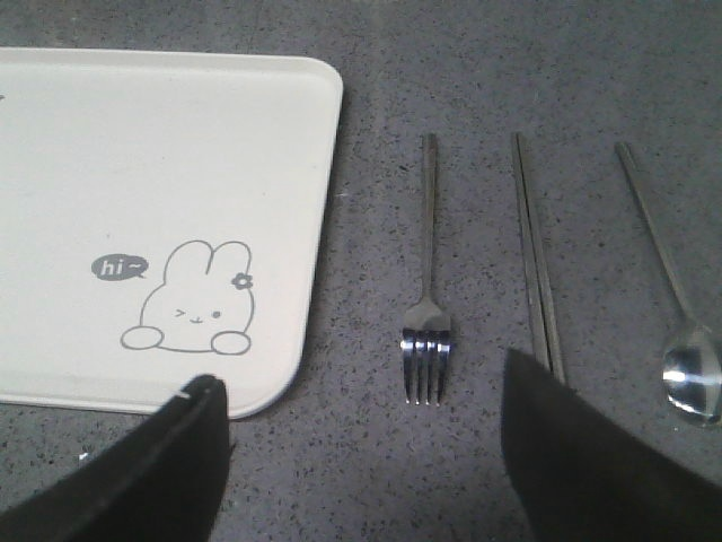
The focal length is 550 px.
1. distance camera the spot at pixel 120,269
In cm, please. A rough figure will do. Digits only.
31
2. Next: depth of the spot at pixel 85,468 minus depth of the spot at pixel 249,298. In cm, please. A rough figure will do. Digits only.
-22
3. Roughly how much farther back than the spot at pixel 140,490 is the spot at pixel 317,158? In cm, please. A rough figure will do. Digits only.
28
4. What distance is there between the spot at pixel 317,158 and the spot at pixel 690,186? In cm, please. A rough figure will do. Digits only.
23
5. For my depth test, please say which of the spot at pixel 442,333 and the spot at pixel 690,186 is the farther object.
spot at pixel 690,186
